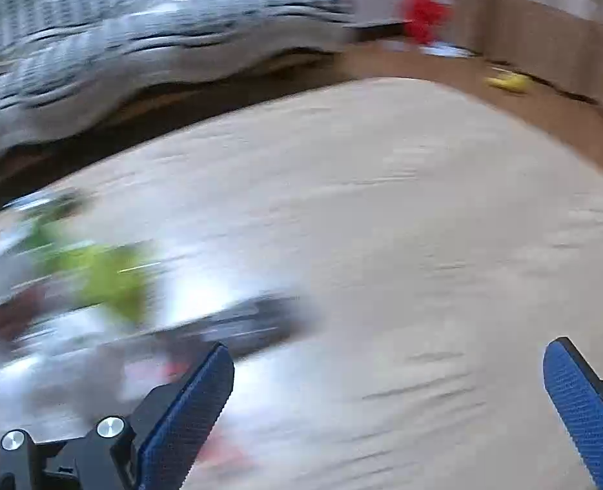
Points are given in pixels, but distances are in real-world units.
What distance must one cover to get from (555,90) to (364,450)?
198.8 centimetres

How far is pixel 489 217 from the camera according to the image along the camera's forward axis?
1.063 ft

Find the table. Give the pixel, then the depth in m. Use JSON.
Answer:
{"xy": [448, 215], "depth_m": 0.330}

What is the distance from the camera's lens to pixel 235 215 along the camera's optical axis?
0.35 metres

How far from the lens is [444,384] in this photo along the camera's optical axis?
0.730ft

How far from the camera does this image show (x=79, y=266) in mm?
258

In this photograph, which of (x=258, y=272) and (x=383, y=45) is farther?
(x=383, y=45)

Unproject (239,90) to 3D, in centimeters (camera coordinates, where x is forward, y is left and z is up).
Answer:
(108.0, 19.2, 43.9)

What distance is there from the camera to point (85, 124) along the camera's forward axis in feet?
2.82

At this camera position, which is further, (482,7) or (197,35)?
(482,7)

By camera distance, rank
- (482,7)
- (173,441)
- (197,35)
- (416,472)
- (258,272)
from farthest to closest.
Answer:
1. (482,7)
2. (197,35)
3. (258,272)
4. (416,472)
5. (173,441)

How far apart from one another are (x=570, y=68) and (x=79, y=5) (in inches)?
82.75

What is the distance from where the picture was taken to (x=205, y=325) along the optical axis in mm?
266

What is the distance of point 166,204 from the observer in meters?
0.37

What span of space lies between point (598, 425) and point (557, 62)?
2028 mm

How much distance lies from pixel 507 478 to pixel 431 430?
0.179 feet

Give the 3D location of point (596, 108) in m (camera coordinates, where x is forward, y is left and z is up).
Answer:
(1.410, -1.370, 0.661)

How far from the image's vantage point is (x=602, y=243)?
287 millimetres
